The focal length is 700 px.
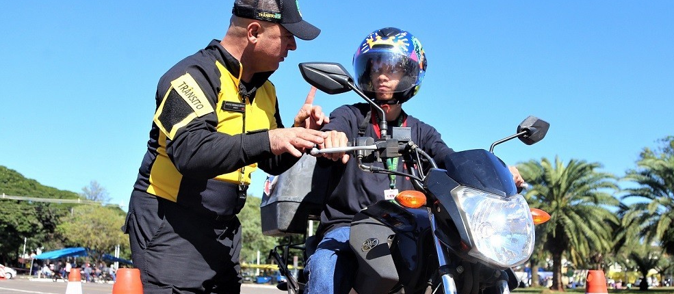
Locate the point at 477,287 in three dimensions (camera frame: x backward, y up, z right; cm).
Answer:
(-251, -51, 51)

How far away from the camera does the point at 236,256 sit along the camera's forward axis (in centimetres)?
330

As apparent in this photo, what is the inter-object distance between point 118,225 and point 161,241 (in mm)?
68387

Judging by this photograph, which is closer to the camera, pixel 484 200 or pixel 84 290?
pixel 484 200

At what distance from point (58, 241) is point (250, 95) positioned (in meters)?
81.2

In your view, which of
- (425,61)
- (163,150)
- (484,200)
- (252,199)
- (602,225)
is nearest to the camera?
(484,200)

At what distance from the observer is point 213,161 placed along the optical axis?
263 centimetres

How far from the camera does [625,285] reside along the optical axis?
68678 millimetres

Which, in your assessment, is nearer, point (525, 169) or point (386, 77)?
point (386, 77)

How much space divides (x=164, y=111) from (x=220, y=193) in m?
0.50

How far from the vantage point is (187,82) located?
2.85 metres

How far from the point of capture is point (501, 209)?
2383 mm

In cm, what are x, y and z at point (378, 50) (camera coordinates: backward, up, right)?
(-347, 48, 20)

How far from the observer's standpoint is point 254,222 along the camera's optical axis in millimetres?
64295

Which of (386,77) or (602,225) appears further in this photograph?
(602,225)

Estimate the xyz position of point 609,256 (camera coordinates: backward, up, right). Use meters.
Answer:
(-43.80, -6.98, 17.33)

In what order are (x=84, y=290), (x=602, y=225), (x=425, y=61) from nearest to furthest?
(x=425, y=61)
(x=84, y=290)
(x=602, y=225)

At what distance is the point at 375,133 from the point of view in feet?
11.8

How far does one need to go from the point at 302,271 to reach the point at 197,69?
105 cm

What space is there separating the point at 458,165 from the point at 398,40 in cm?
112

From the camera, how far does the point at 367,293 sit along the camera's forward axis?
2.70 metres

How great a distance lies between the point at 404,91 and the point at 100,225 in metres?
67.7

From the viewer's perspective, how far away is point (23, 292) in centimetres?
2289
